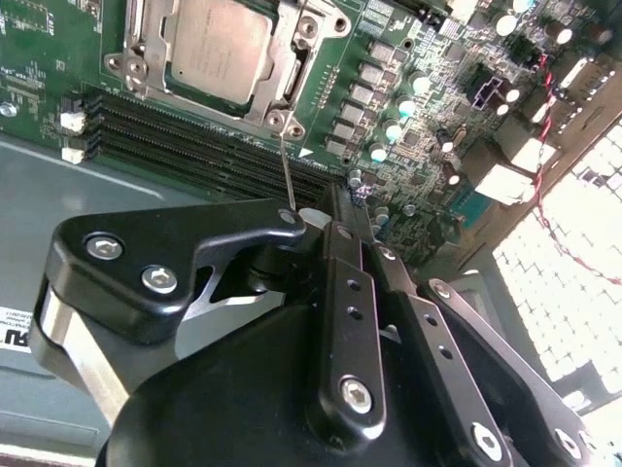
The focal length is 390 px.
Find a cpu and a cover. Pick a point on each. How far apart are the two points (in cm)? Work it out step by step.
Cpu: pixel (219, 50), depth ≈ 17.2 cm
Cover: pixel (255, 109), depth ≈ 18.9 cm
Difference in the image plane ≈ 2.5 cm
Depth difference = 18.9 - 17.2 = 1.7 cm
Straight-line distance = √(difference in the image plane² + depth difference²) = √(2.5² + 1.7²) = 3.0 cm
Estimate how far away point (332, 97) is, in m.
0.192
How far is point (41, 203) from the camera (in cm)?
19.1
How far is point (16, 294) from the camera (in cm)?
15.5
